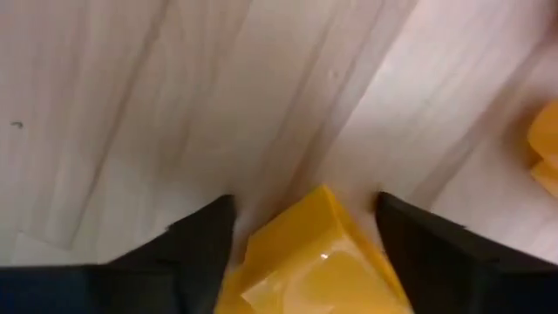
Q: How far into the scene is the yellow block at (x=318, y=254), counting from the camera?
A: 8.0 cm
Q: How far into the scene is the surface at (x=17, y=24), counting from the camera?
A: 8.3 cm
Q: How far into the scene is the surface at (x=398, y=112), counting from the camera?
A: 9.2 cm
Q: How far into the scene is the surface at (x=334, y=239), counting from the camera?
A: 7.9 cm
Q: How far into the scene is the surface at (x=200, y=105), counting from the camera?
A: 9.0 cm
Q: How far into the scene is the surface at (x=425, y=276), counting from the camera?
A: 7.6 cm
